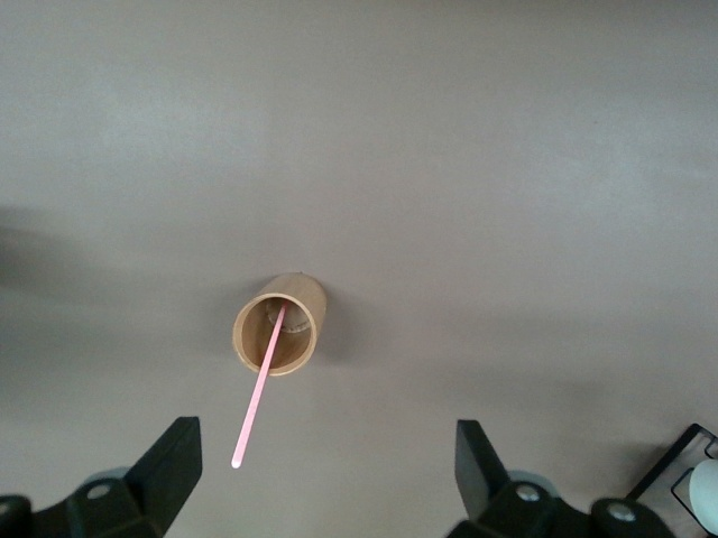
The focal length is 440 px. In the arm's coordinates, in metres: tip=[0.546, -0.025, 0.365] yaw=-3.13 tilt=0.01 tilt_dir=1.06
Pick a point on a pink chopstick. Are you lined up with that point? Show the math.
Pink chopstick: at (245, 432)
Going straight down, the gripper lands at: (352, 281)
Offset right in the image ≈ -0.087 m
Offset up in the image ≈ -0.100 m
Image right, in the arm's axes = (cos(yaw), sin(yaw)) = (cos(-3.13), sin(-3.13)) = (-1.000, -0.012)
Image up, in the arm's axes = (-sin(yaw), cos(yaw)) = (0.012, -1.000)
Move = offset right · image right + offset up · image up = -0.087 · (-1.000, -0.012) + (-0.100) · (0.012, -1.000) = (0.086, 0.101) m
Target = tip + move = (0.546, -0.025) + (0.086, 0.101) = (0.632, 0.076) m
Length of the move = √(0.086² + 0.101²) = 0.133 m
Lined up (within 0.02 m)? 0.133 ≥ 0.02, so no
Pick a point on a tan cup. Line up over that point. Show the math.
Tan cup: at (297, 288)
Going straight down, the gripper lands at: (352, 281)
Offset right in the image ≈ -0.055 m
Offset up in the image ≈ 0.005 m
Image right, in the arm's axes = (cos(yaw), sin(yaw)) = (cos(-3.13), sin(-3.13)) = (-1.000, -0.012)
Image up, in the arm's axes = (-sin(yaw), cos(yaw)) = (0.012, -1.000)
Move = offset right · image right + offset up · image up = -0.055 · (-1.000, -0.012) + 0.005 · (0.012, -1.000) = (0.055, -0.004) m
Target = tip + move = (0.546, -0.025) + (0.055, -0.004) = (0.601, -0.029) m
Length of the move = √(0.055² + (-0.004)²) = 0.055 m
Lined up before the move (within 0.02 m)? 0.055 ≥ 0.02, so no
